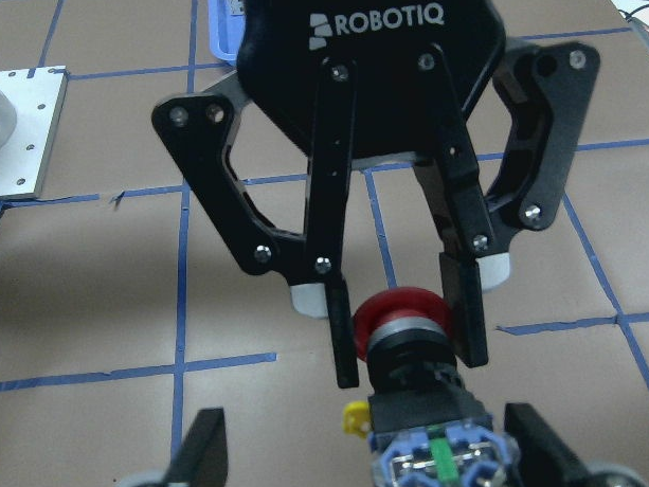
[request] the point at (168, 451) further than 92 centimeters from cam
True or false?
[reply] false
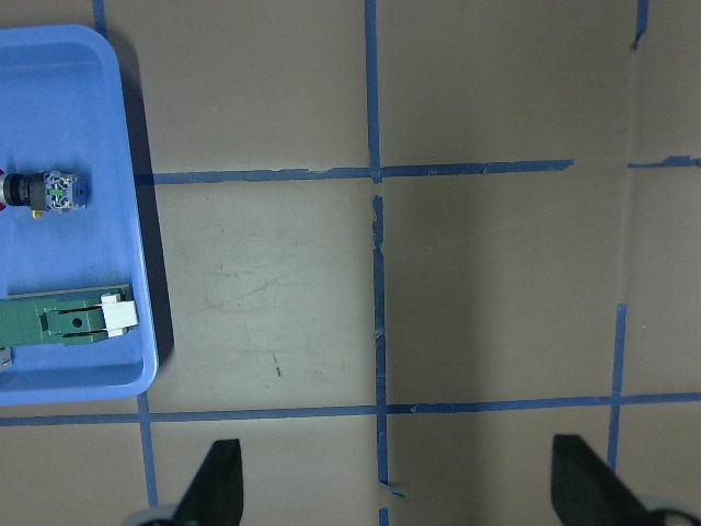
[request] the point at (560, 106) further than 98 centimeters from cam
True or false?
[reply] false
